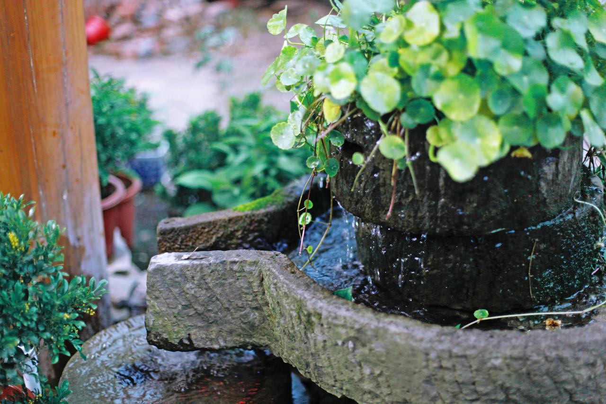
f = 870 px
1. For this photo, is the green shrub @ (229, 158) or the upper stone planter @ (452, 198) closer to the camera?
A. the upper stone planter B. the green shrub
A. the upper stone planter
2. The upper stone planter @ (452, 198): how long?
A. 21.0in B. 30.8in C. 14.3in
C. 14.3in
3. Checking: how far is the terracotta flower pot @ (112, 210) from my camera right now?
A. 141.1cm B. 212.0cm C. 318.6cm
B. 212.0cm
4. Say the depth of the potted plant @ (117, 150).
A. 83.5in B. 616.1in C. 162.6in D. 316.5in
A. 83.5in
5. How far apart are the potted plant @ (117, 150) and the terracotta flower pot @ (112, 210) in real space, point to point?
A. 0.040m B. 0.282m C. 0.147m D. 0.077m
C. 0.147m
